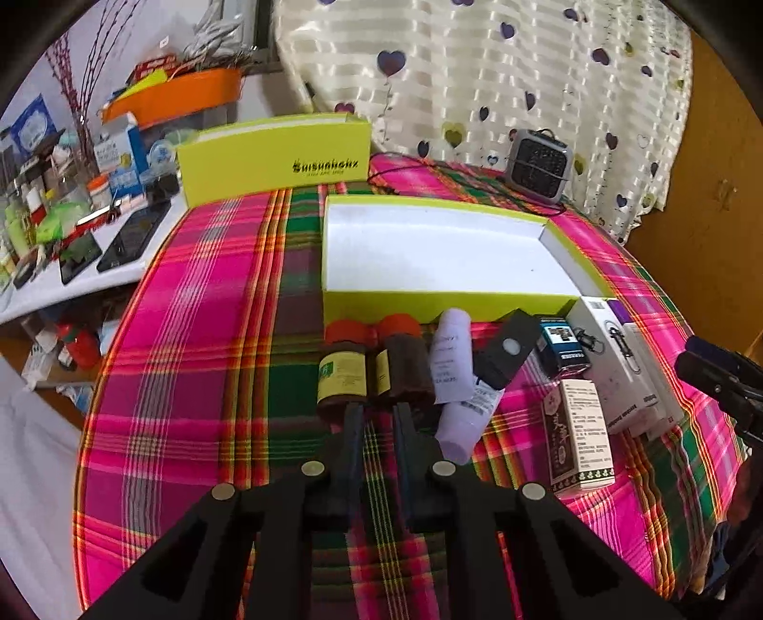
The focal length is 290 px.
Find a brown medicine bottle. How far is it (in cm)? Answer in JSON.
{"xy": [343, 375], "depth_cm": 15.1}
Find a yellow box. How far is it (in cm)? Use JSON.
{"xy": [300, 149], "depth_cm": 33.3}
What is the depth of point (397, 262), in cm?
26.1
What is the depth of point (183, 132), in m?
0.362
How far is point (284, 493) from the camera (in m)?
0.066
